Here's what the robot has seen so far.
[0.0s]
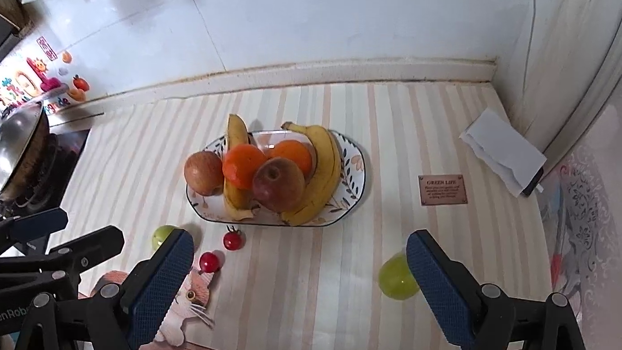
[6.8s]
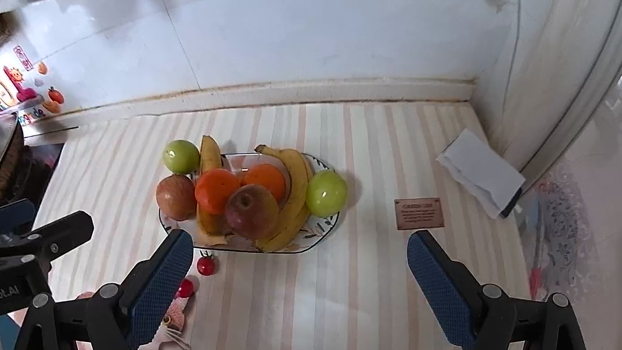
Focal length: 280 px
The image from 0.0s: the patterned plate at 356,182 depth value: 0.384m
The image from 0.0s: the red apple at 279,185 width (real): 0.063m
